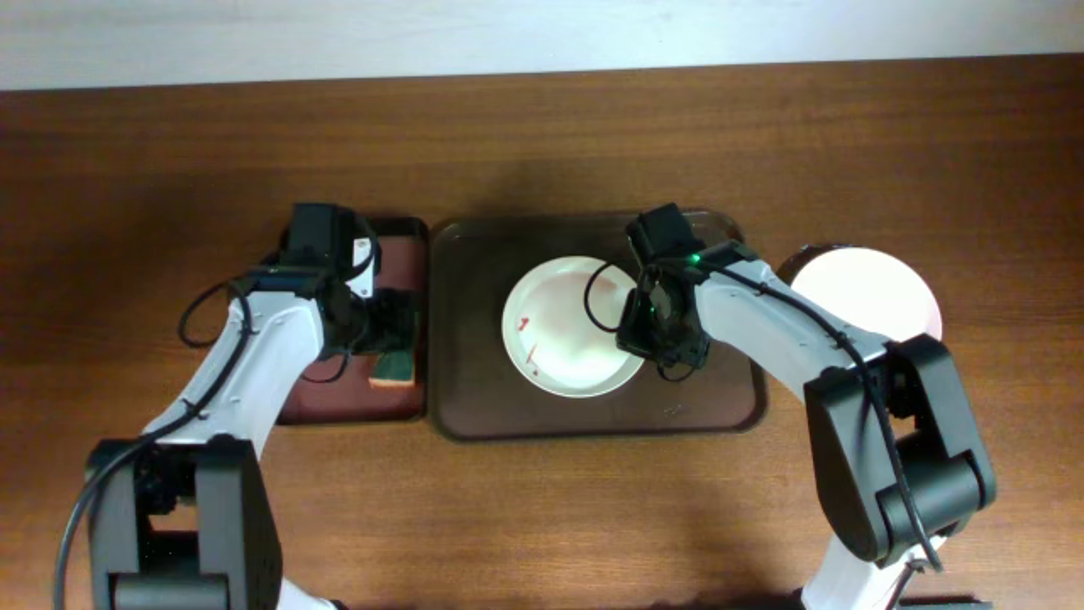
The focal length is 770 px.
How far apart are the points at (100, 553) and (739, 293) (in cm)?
47.1
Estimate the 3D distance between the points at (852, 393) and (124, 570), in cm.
44.4
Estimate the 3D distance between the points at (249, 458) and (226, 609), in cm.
8.8
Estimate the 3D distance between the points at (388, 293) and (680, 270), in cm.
31.2
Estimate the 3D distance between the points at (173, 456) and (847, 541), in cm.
43.3
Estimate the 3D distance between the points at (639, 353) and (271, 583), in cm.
47.3
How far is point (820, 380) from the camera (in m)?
0.490
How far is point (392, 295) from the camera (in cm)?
80.8
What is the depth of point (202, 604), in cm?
44.6
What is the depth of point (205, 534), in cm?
44.2
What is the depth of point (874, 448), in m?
0.477
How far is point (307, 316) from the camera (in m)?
0.596
